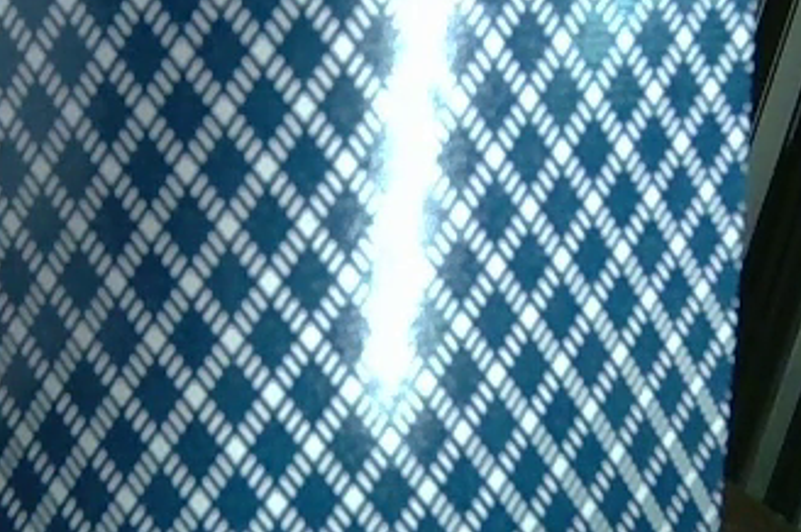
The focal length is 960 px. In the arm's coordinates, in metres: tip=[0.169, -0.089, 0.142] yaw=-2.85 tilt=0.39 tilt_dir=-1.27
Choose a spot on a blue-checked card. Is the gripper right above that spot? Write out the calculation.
Blue-checked card: at (282, 298)
Going straight down, the gripper lands at: (288, 471)
Offset right in the picture ≈ 0.000 m
Offset up in the picture ≈ 0.027 m
Picture right, in the arm's axes = (cos(yaw), sin(yaw)) = (cos(-2.85), sin(-2.85)) = (-0.958, -0.287)
Picture up, in the arm's axes = (-sin(yaw), cos(yaw)) = (0.287, -0.958)
Move = offset right × picture right + offset up × picture up = 0.000 × (-0.958, -0.287) + 0.027 × (0.287, -0.958) = (0.008, -0.026) m
New position = tip + move = (0.169, -0.089) + (0.008, -0.026) = (0.177, -0.115) m
Distance to move = √(0.008² + (-0.026)²) = 0.027 m
Lined up (within 0.02 m)? 0.027 ≥ 0.02, so no
